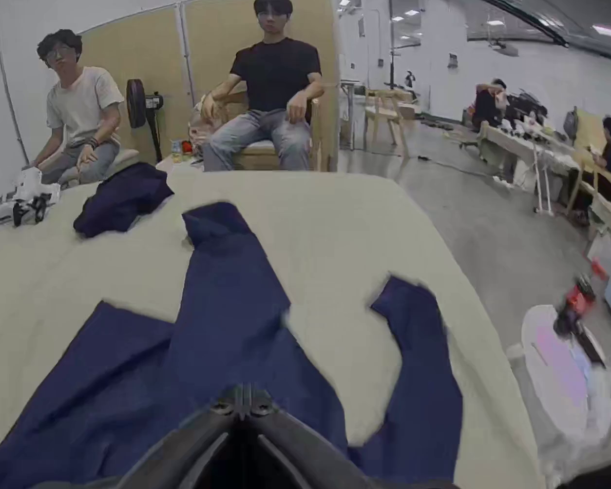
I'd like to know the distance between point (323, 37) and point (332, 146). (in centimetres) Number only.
74.4
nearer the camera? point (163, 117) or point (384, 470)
point (384, 470)
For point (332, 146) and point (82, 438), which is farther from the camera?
point (332, 146)
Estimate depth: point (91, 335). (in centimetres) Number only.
30.1
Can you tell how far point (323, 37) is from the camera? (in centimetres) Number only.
143.8
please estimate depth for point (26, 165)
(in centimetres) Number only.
111.1
